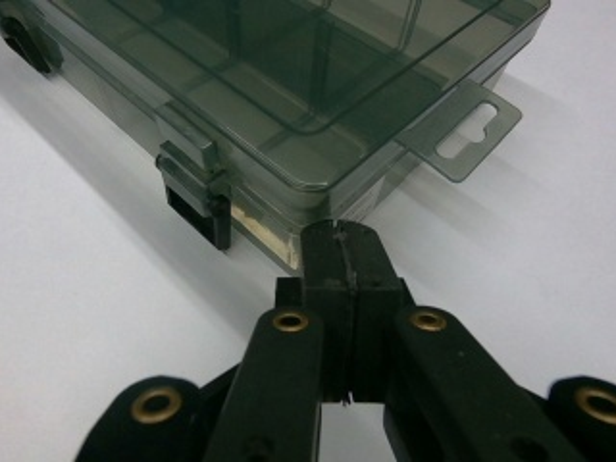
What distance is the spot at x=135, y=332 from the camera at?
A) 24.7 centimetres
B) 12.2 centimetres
B
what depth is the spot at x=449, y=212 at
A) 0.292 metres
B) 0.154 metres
B
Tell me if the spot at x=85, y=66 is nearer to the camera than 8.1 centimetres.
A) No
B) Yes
A
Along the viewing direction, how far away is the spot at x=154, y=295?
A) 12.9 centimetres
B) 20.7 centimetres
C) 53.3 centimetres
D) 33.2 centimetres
A
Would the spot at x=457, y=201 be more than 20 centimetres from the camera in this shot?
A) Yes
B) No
B
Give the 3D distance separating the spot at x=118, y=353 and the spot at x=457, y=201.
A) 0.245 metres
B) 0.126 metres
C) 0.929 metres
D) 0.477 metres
B
